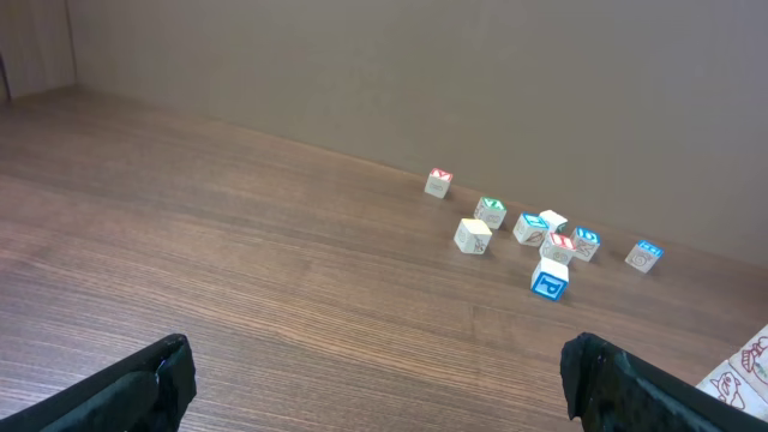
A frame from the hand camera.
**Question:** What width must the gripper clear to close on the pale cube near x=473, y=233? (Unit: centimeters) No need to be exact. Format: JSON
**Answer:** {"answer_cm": 4}

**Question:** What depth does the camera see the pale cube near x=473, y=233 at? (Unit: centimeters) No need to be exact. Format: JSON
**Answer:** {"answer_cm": 45}

